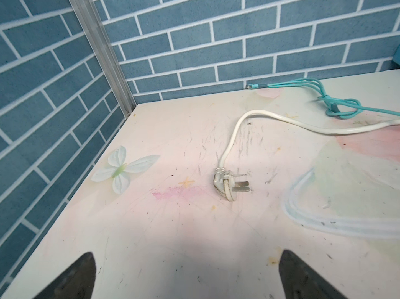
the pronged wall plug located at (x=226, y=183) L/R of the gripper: right
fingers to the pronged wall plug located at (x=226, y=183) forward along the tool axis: 0.129 m
